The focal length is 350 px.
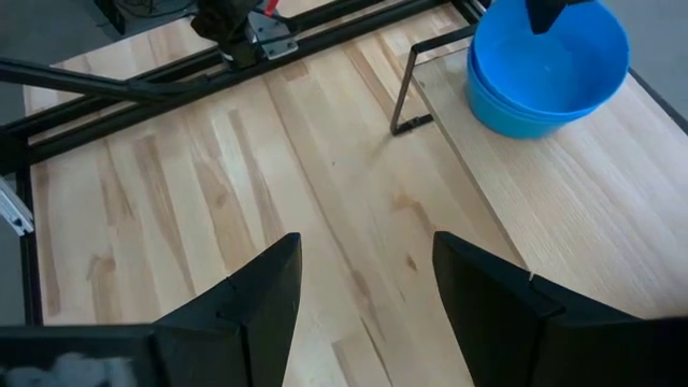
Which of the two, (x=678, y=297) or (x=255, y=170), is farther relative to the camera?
(x=255, y=170)

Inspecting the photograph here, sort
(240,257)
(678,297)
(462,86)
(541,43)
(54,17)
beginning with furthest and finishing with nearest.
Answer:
(54,17)
(240,257)
(462,86)
(541,43)
(678,297)

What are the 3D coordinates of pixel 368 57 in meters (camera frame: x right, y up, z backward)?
(0.042, 0.217, -0.561)

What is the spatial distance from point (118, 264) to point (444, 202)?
1.427 feet

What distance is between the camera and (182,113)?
0.542 m

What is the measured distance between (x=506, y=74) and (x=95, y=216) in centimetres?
53.7

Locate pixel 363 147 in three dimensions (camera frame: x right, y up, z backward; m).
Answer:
(0.031, 0.064, -0.499)

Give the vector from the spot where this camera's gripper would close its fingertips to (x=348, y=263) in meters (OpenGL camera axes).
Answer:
(-0.002, -0.070, -0.328)

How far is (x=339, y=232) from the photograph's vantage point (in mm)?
453

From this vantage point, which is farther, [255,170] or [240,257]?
[255,170]

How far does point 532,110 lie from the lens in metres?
0.266

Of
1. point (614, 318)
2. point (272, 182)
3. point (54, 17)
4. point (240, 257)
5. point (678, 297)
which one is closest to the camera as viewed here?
point (614, 318)

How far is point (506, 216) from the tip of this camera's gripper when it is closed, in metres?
0.227

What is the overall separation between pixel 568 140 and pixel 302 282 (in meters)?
0.323

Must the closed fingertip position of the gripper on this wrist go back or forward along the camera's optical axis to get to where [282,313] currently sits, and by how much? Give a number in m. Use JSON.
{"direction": "back", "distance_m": 0.029}

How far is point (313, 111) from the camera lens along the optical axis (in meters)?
0.528

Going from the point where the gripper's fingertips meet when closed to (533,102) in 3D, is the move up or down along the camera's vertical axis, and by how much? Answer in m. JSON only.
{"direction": "up", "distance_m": 0.097}

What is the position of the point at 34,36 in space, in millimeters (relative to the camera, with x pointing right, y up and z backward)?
(-1434, 731, -1618)

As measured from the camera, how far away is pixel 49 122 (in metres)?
0.528

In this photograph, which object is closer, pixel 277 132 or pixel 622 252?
pixel 622 252

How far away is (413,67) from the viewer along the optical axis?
35.5cm

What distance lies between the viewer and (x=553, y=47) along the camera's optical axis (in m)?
0.307

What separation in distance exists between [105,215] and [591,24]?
59.4 cm

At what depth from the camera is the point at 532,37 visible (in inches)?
11.98

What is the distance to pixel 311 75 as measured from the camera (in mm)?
554

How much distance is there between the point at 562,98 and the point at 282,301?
322 mm

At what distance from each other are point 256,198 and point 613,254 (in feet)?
1.291
